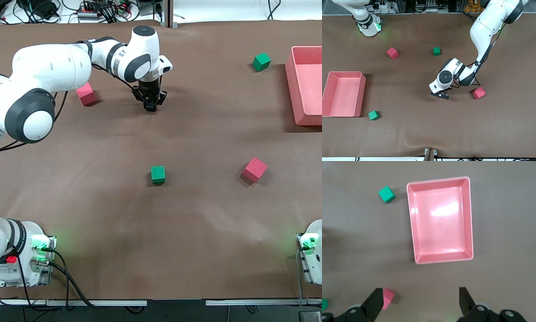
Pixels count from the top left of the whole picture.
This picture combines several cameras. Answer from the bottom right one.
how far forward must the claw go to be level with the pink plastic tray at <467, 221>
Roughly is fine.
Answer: 389 millimetres
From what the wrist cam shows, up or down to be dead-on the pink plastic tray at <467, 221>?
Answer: up
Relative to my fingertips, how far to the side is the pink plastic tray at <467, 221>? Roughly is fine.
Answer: right: 174 millimetres
